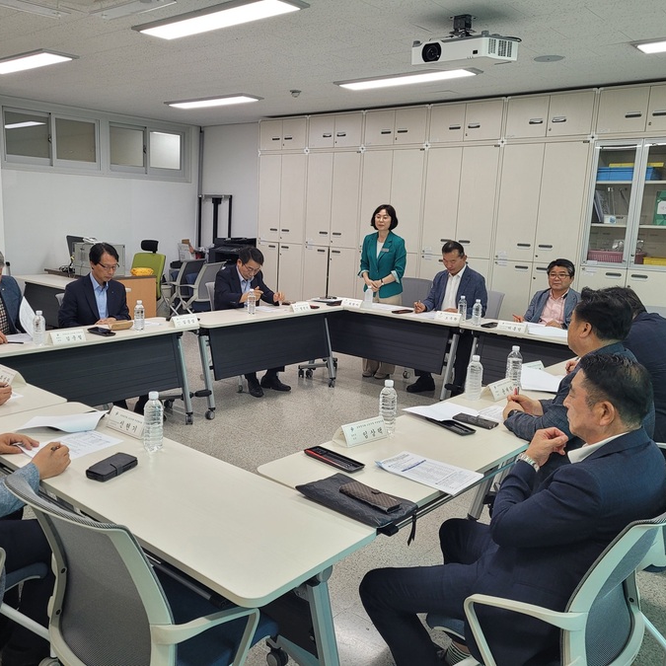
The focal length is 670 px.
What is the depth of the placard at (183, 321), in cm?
483.6
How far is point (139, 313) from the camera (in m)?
4.349
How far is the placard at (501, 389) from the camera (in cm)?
302.9
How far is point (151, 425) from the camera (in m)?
2.138
